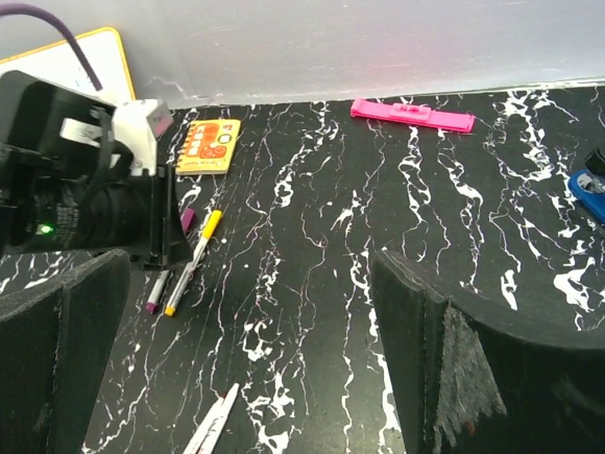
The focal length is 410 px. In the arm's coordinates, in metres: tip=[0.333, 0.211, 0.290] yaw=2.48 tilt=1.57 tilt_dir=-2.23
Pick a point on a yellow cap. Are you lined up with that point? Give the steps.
Yellow cap: pixel (216, 215)
Where the gripper would land, going straight down: (339, 425)
Error right in the picture ≈ -0.124 m
Error up in the picture ≈ 0.244 m
Picture right, in the arm's axes = (cos(yaw), sin(yaw)) = (cos(2.48), sin(2.48)) = (-0.789, 0.614)
Picture up, in the arm's axes = (-sin(yaw), cos(yaw)) = (-0.614, -0.789)
Move = error right * picture right + error up * picture up = -0.124 * (-0.789, 0.614) + 0.244 * (-0.614, -0.789) = (-0.052, -0.269) m
Goal = tip + move = (0.333, 0.211) + (-0.052, -0.269) = (0.281, -0.058) m
Length of the move = sqrt((-0.052)^2 + (-0.269)^2) = 0.274 m
Lined up (within 0.02 m)? 0.274 >= 0.02, so no
